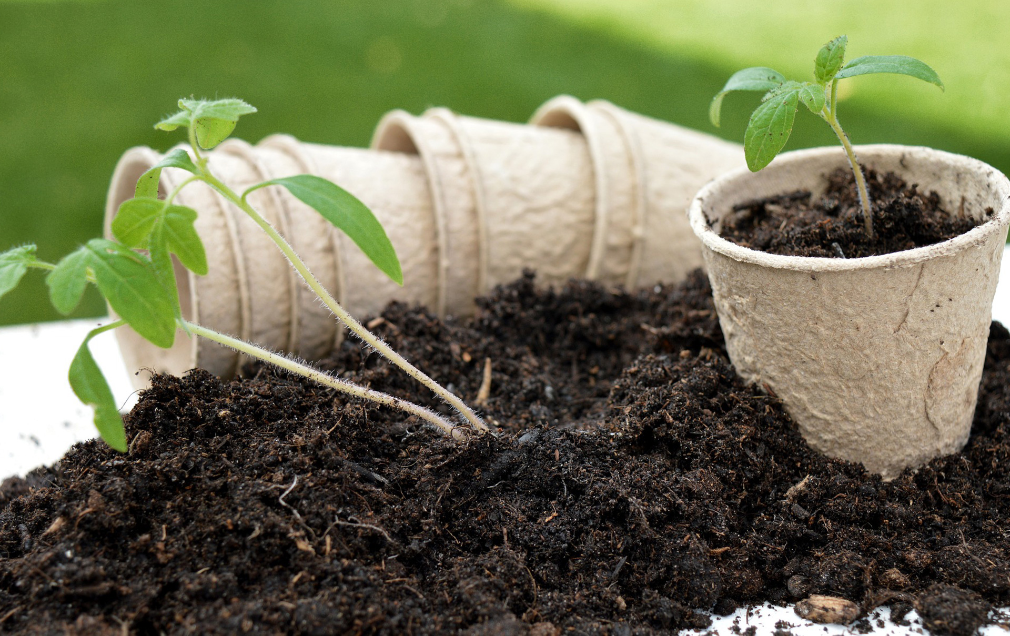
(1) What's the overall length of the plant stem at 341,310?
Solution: The real-world length of the plant stem at 341,310 comes to approximately 6.7 cm.
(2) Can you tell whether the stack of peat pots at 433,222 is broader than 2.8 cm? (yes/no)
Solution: Yes
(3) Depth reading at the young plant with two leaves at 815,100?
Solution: From the viewpoint of this photo, the young plant with two leaves at 815,100 is 20.4 cm away.
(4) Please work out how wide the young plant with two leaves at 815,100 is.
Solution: The real width of the young plant with two leaves at 815,100 is roughly 4.0 cm.
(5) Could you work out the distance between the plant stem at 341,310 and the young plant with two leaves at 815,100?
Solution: The plant stem at 341,310 and the young plant with two leaves at 815,100 sit about 9.0 cm from each other.
